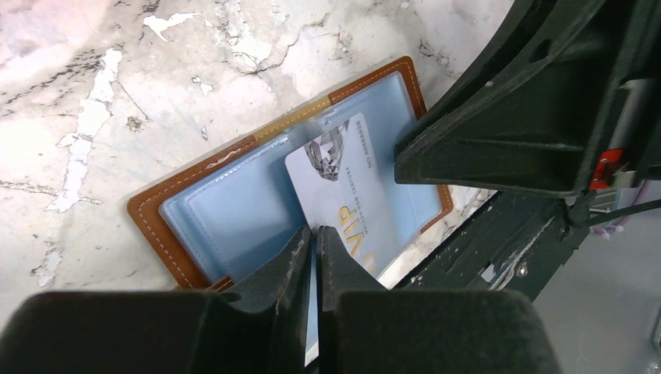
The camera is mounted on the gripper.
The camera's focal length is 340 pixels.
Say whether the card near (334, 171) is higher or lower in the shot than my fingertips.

In the shot, the card near (334, 171) appears higher than the fingertips.

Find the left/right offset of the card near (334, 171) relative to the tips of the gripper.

The horizontal offset in the image from the tool tip to the card near (334, 171) is 8 millimeters to the right.

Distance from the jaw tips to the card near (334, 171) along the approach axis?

In the pointing direction, the distance still to close between the jaws and the card near (334, 171) is 32 millimeters.

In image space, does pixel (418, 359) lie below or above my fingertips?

In the picture, pixel (418, 359) is below the fingertips.

